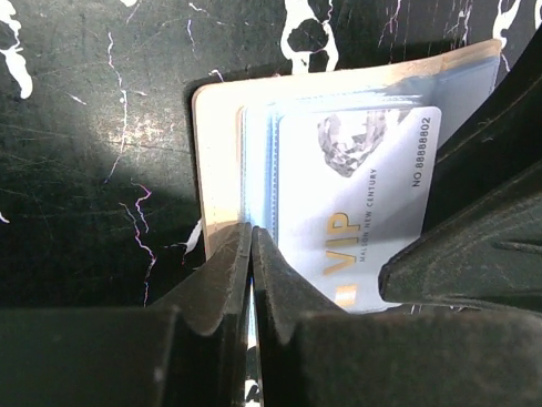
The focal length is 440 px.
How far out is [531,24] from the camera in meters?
0.229

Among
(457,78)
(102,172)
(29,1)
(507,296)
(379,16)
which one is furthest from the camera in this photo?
(457,78)

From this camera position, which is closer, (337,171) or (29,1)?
(29,1)

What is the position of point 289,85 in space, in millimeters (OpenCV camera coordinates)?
(6, -37, 136)

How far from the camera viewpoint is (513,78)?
0.149 m

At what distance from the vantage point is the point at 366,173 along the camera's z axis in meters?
0.150

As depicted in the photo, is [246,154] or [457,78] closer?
[246,154]

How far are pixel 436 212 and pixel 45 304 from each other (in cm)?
13.2

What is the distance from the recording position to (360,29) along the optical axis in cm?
15.7

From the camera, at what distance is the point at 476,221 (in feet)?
0.410

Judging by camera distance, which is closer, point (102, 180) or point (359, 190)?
point (102, 180)

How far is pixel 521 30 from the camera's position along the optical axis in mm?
226

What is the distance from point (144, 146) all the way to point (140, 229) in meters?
0.025

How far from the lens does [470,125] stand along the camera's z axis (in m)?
0.150

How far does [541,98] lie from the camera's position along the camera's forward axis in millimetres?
143

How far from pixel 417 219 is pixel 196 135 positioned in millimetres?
87

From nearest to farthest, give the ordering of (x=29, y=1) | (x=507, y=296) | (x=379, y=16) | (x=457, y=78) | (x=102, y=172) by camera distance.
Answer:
(x=29, y=1), (x=102, y=172), (x=507, y=296), (x=379, y=16), (x=457, y=78)

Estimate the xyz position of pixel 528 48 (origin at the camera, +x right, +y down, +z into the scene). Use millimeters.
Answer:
(90, -54, 150)

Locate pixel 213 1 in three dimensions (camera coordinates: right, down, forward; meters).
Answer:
(-0.016, -0.057, 0.120)

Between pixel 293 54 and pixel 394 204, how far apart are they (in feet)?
0.209

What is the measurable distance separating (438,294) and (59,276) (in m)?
0.112

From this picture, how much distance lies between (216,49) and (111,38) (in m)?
0.031

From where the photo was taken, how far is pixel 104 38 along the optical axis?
0.347 ft
